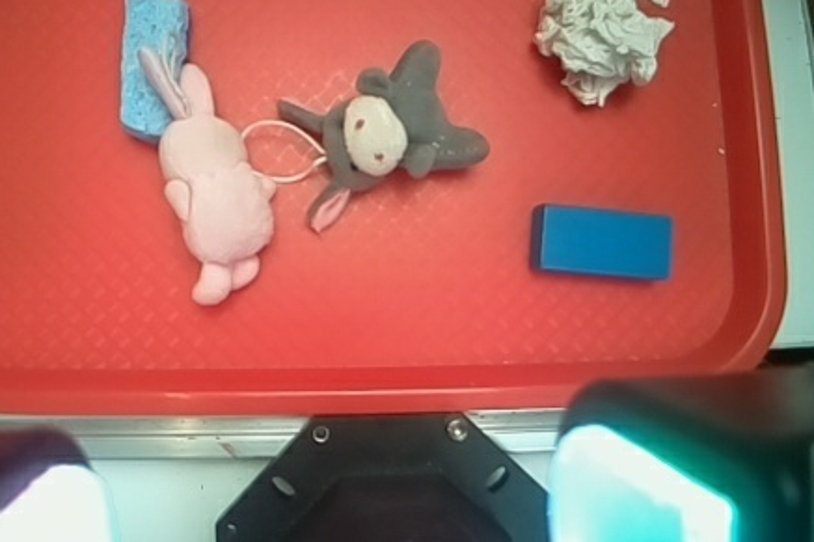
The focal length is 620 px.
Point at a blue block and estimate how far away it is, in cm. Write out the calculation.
Location: (602, 241)
Opposite edges: (532, 237), (673, 249)
Apparent size = √((673 - 532)² + (249 - 237)²) = 142 px
Physical size ≈ 6.7 cm
Depth = focal length × physical size / apparent size = 620 × 6.7 / 142 = 29.3 cm
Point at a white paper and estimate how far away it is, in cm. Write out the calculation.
Location: (602, 30)
Opposite edges: (535, 38), (665, 38)
Apparent size = 665 - 535 = 130 px
Physical size ≈ 5.8 cm
Depth = focal length × physical size / apparent size = 620 × 5.8 / 130 = 27.7 cm
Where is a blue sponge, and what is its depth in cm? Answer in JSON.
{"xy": [157, 53], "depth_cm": 26.8}
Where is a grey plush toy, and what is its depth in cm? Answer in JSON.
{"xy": [384, 136], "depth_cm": 25.4}
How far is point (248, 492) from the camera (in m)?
0.267
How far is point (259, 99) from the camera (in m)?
0.290
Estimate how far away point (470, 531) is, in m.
0.220
